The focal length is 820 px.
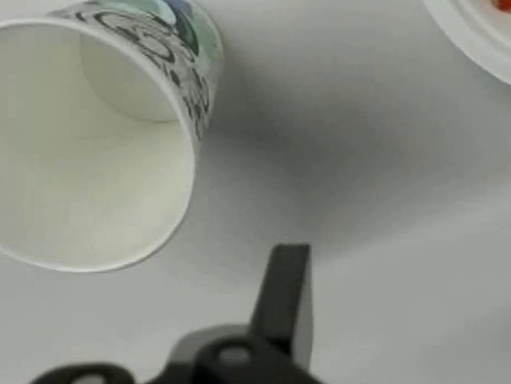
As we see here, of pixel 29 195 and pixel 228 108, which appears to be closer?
pixel 29 195

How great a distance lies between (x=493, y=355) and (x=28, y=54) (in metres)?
0.27

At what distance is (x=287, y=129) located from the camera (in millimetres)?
383

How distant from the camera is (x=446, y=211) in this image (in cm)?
38.7

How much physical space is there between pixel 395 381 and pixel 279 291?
12.51 inches

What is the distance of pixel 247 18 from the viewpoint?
36.3 cm

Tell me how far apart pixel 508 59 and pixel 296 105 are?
0.11 metres

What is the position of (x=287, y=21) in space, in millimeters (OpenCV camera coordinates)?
(15, -75, 361)

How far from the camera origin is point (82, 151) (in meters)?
0.30

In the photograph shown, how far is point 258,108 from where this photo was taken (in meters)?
0.38

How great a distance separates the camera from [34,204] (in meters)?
0.26

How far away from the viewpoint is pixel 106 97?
363 mm

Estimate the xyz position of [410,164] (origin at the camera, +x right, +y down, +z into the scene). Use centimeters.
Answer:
(7.3, -1.3, 38.0)

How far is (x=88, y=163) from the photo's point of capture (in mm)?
297

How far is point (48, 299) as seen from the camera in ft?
1.48

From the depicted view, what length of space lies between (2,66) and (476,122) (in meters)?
0.21

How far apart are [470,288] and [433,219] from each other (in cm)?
4.3

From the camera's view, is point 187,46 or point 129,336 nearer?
point 187,46

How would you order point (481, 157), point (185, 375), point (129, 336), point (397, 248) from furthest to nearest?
point (129, 336) > point (397, 248) > point (481, 157) > point (185, 375)

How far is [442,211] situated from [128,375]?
291 mm

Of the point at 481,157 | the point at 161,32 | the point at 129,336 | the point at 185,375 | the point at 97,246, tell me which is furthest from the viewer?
the point at 129,336

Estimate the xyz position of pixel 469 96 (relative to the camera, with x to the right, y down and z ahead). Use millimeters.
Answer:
(96, -43, 360)

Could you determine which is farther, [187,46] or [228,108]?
[228,108]
